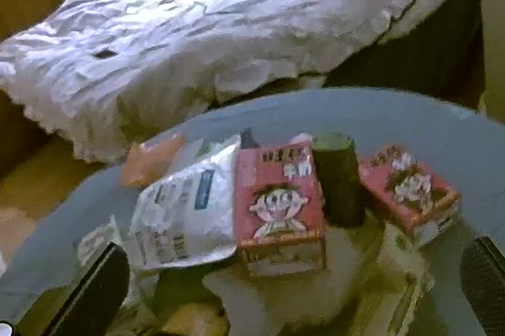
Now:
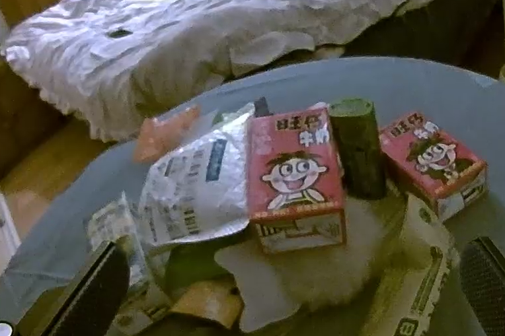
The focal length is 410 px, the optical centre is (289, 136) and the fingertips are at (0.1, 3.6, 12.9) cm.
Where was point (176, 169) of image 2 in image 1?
[165, 196]
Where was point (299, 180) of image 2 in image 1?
[283, 211]
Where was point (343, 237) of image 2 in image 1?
[323, 263]
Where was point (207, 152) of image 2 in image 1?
[195, 182]
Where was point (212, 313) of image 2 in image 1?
[199, 333]
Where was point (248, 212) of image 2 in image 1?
[234, 239]
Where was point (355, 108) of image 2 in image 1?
[335, 142]
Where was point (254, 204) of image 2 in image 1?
[241, 232]
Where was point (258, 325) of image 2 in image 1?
out of view
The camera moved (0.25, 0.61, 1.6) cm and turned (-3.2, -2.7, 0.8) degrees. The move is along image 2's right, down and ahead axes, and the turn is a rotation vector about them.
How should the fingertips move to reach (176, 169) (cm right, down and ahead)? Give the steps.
In image 1: (165, 196)
Lens distortion: too large to triangulate
Estimated depth ≈ 27.1 cm
Right of the camera ≈ -7.7 cm
Down from the camera ≈ 2.2 cm
From the fingertips = (right, down, depth) − fingertips = (-7.7, 2.2, 27.1) − (0.1, 3.6, 12.9) = (-7.8, -1.4, 14.2) cm
Between the fingers? no
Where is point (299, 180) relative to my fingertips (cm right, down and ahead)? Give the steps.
In image 1: (283, 211)
Lens distortion: small
Without the rotation = (283, 211) rotated by (3.2, 2.7, -0.8) degrees = (303, 188)
Parallax in y = 188 − 180 = 8 px, too small to triangulate
Estimated depth ≈ 21.8 cm
Right of the camera = (x − centre x) × depth / focal length = (299 − 289) × 21.8 / 410 = 0.5 cm
Down from the camera = (y − centre y) × depth / focal length = (180 − 136) × 21.8 / 410 = 2.3 cm
From the fingertips = (right, down, depth) − fingertips = (0.5, 2.3, 21.8) − (0.1, 3.6, 12.9) = (0.4, -1.3, 8.9) cm
Between the fingers? no
